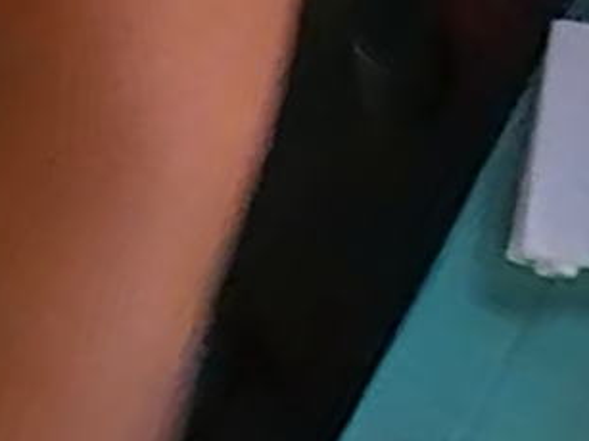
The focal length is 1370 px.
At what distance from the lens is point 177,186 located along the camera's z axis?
31.1 cm

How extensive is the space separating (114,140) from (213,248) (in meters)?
0.034

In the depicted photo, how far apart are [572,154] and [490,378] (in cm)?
9.8

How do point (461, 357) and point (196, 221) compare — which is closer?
point (196, 221)

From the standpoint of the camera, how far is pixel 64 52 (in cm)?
30.7

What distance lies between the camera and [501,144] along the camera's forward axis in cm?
56.3

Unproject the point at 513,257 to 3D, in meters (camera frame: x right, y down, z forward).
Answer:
(0.089, 0.015, 0.556)

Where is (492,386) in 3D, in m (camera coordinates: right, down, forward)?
(0.081, 0.067, 0.557)

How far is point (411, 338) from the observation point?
0.570 meters

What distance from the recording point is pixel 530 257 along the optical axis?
1.810ft

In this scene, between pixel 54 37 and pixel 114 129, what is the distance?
0.080 ft

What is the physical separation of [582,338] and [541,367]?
0.066ft

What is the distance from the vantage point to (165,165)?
31.0cm

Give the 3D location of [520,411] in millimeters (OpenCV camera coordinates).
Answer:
(92, 77, 552)

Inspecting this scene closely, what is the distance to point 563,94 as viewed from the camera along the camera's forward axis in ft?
1.825

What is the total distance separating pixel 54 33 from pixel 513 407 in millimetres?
307

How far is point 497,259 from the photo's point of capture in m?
0.563

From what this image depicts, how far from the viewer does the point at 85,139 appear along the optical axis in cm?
30.7

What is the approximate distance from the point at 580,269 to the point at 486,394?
0.064 metres
